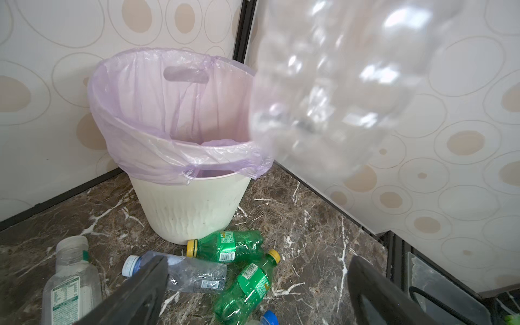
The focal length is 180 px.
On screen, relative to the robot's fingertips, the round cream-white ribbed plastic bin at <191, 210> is higher.
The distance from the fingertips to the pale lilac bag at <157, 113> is 38.9 centimeters.
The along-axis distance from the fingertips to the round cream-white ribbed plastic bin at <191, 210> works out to 17.4 centimeters.
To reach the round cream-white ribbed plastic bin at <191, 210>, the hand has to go left.
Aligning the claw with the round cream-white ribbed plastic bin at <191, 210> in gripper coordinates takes 10.6 centimeters to the left and 11.2 centimeters down.
